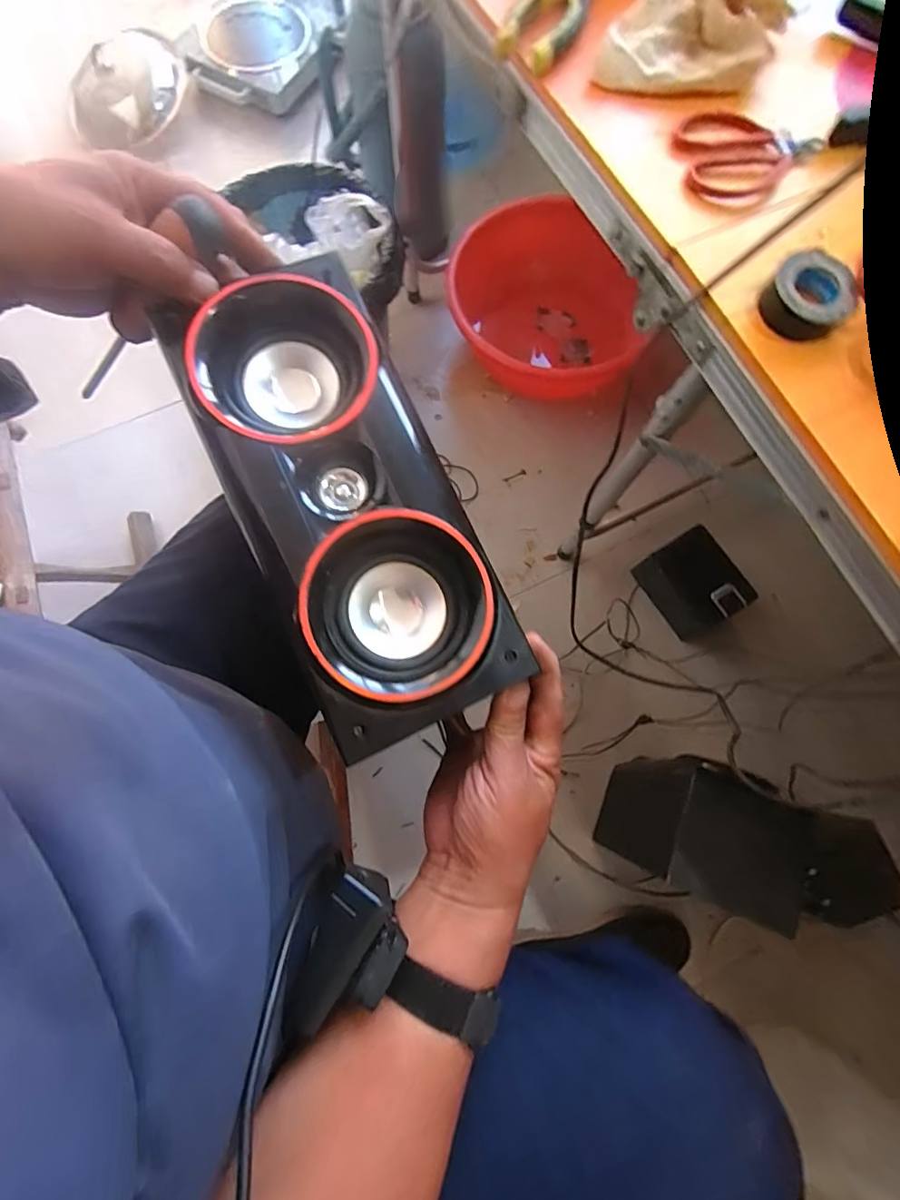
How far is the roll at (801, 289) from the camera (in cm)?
32.0
